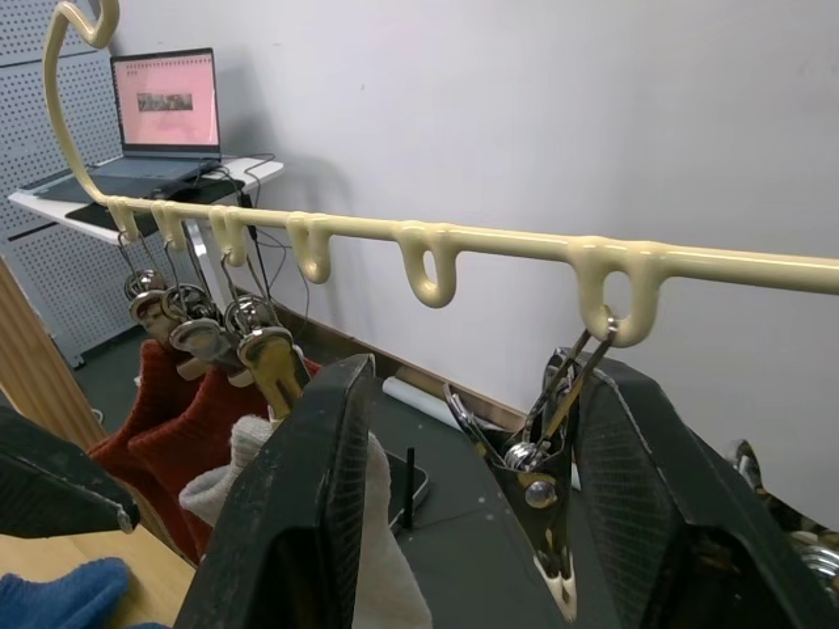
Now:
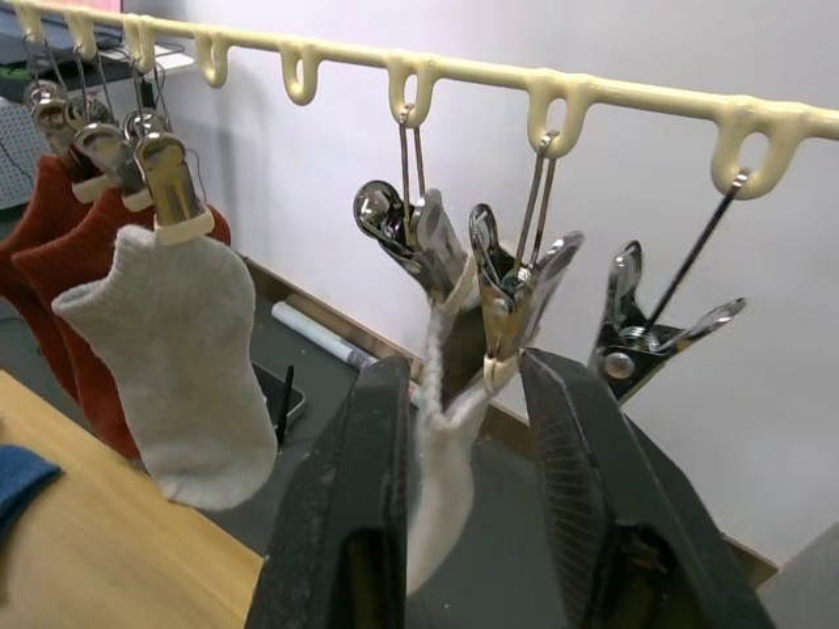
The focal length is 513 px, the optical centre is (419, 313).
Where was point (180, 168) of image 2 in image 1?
[288, 358]
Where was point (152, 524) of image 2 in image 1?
out of view
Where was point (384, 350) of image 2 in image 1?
[502, 414]
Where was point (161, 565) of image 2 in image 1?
out of view
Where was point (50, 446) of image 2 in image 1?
hidden
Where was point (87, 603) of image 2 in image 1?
out of view
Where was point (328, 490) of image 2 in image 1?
on the gripper
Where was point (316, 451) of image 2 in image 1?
on the gripper
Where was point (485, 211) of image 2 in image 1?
moved
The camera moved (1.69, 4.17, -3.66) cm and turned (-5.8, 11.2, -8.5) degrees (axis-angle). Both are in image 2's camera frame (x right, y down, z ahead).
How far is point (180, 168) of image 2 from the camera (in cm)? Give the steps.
In image 1: (288, 358)
Lens distortion: small
Corrected for the turn = (288, 358) rotated by (5.8, -11.2, 8.5) degrees = (173, 278)
Disparity in y = 278 − 168 = 110 px
Pixels from centre = 278 − 313 = -35 px
Depth = (focal length × move down − pixels from centre × move ahead) / disparity = (513 × 4.17 − (-35) × (-3.66)) / 110 = (2139.21 − 128.1) / 110 = 2011.11 / 110 = 18.3 cm
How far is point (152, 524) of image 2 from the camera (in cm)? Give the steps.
In image 1: out of view, so can't triangulate
Estimated depth ≈ 30.5 cm
